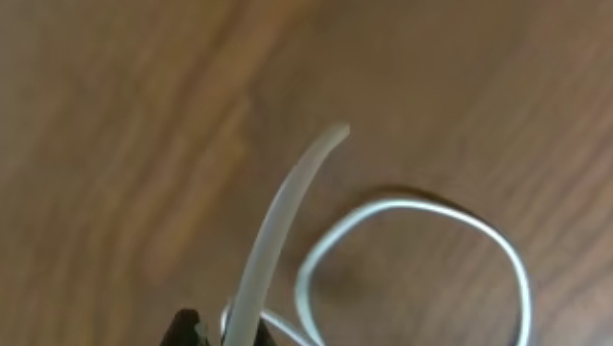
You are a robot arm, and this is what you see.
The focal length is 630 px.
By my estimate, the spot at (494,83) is 30.2 cm from the camera.
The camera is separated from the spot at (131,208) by 35.3 cm.
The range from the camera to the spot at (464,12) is 30.4 cm.
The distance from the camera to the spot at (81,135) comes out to 35.9 cm.
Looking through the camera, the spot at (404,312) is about 31.9 cm away.
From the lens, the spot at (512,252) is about 30.4 cm away.
